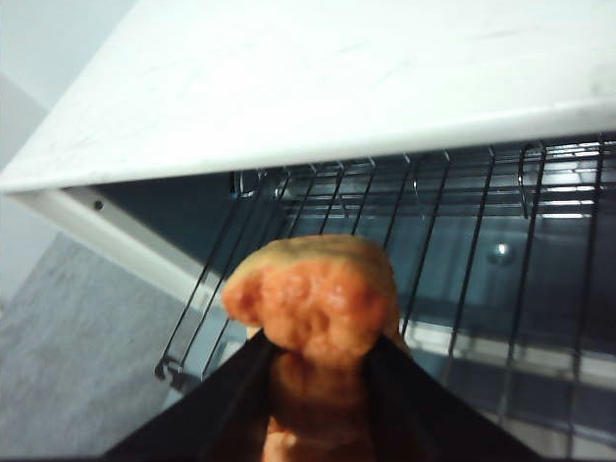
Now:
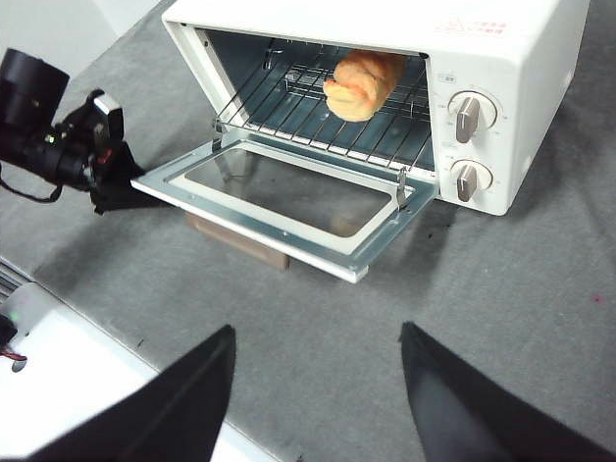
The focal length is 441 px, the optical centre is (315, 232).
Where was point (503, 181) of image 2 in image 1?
out of view
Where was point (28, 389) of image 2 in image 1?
out of view
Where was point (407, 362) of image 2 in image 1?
on the gripper
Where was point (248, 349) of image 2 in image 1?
out of view
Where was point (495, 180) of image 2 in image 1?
out of view
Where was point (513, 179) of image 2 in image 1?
out of view
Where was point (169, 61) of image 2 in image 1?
hidden
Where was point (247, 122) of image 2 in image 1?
hidden
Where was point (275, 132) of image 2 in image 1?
hidden
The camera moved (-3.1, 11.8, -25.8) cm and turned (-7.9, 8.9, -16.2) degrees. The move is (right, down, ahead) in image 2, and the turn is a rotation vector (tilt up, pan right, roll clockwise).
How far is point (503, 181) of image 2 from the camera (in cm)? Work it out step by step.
Match in image 1: out of view, so can't triangulate
Depth by eye ≈ 38.5 cm
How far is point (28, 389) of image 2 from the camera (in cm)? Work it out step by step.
Match in image 1: out of view, so can't triangulate
Depth by eye ≈ 48.6 cm
